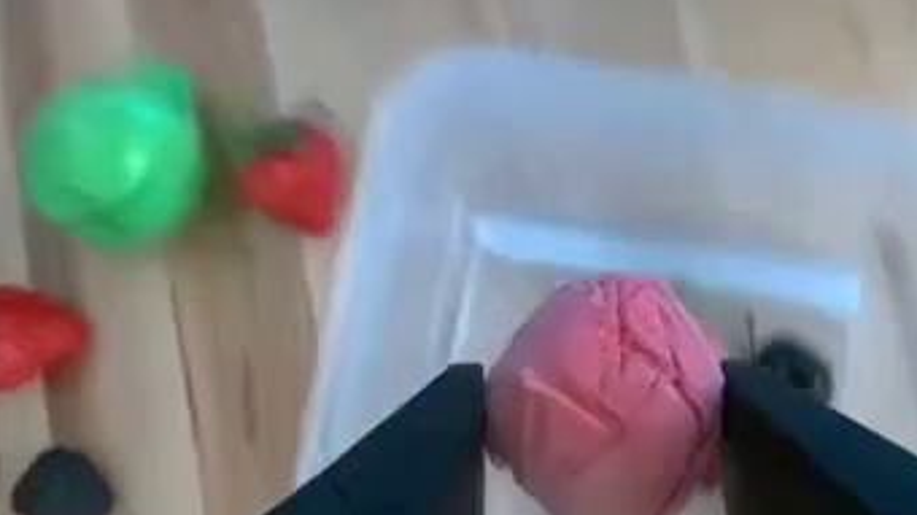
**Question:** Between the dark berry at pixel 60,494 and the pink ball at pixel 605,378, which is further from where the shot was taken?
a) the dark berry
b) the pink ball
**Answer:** a)

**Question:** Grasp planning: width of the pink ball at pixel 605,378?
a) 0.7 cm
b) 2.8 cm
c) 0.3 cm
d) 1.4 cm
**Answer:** b)

